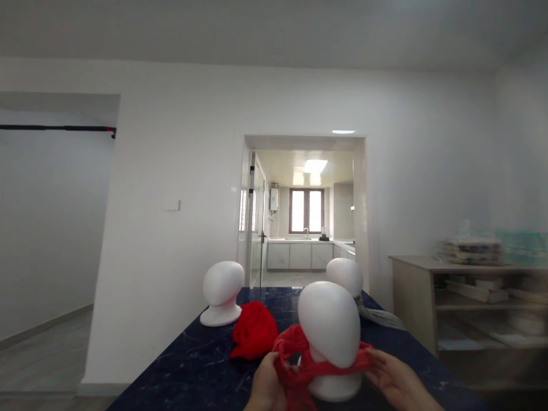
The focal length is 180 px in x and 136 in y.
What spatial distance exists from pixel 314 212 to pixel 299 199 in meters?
0.621

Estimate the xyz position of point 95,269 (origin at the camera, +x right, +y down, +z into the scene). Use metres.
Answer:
(-1.184, 0.571, 1.320)

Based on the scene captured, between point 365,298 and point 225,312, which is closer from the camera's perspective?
point 225,312

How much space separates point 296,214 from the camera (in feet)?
15.824

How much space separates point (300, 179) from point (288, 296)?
3592mm

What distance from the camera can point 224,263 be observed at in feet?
2.671

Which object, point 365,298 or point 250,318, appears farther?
point 365,298

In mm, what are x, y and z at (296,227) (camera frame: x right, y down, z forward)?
(641, 825, 4941)

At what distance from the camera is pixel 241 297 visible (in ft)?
3.189

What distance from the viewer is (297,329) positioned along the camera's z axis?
50.3 cm

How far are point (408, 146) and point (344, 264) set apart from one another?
1442 mm

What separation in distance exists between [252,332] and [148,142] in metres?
1.517

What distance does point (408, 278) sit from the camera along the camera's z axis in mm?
943

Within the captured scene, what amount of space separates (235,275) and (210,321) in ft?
0.724

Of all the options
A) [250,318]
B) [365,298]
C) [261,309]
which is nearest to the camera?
[250,318]

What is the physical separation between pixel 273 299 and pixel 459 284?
1.152m

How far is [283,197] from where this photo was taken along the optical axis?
4601 mm

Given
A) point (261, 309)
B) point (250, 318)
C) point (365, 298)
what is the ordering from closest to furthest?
point (250, 318) → point (261, 309) → point (365, 298)

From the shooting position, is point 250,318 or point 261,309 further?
point 261,309

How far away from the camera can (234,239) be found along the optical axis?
1181mm

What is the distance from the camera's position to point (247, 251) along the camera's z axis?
58.71 inches

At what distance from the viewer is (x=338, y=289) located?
485mm

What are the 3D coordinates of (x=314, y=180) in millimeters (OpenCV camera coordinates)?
(1007, -823, 4341)
